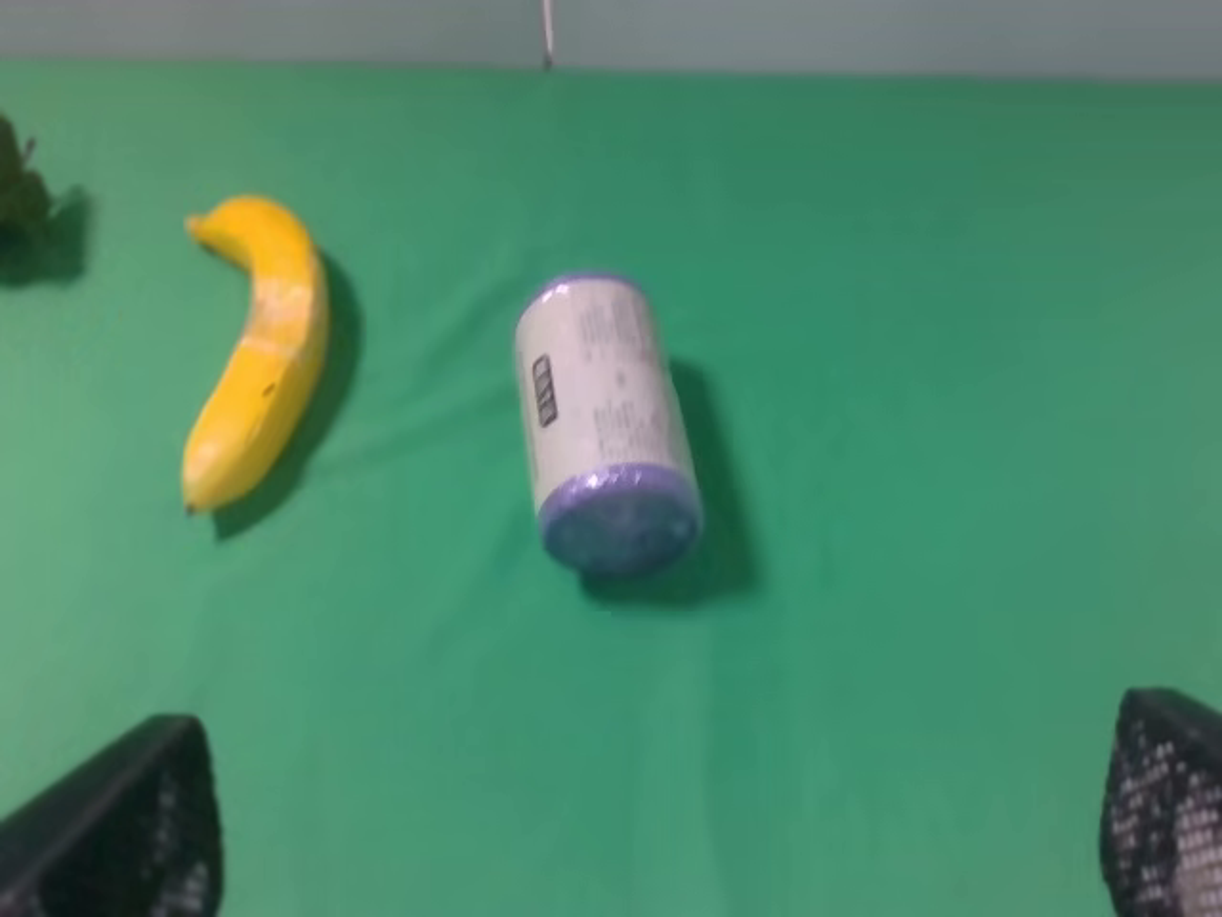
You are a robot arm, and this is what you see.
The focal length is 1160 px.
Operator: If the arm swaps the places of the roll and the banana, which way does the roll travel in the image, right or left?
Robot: left
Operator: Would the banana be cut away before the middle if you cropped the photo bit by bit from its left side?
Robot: yes
